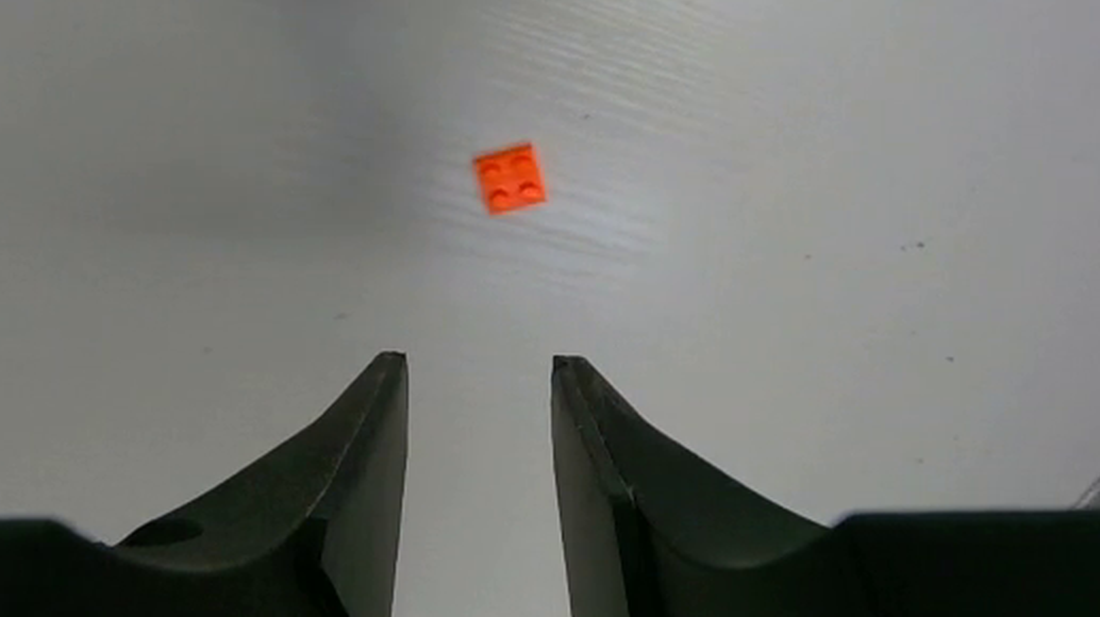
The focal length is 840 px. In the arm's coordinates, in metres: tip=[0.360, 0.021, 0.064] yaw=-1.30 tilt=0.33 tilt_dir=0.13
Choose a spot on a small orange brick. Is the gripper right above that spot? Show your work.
Small orange brick: at (507, 173)
Where the gripper would land: (463, 171)
Error right in the picture: about 0.011 m
Error up in the picture: about 0.000 m
Picture right, in the arm's axes = (cos(yaw), sin(yaw)) = (cos(-1.30), sin(-1.30)) = (0.267, -0.964)
Picture up, in the arm's axes = (-sin(yaw), cos(yaw)) = (0.964, 0.267)
Move = error right * picture right + error up * picture up = 0.011 * (0.267, -0.964) + 0.000 * (0.964, 0.267) = (0.003, -0.011) m
New position = tip + move = (0.360, 0.021) + (0.003, -0.011) = (0.363, 0.010) m
Length of the move = sqrt(0.003^2 + (-0.011)^2) = 0.011 m
Lined up (within 0.02 m)? 0.011 < 0.02, so yes
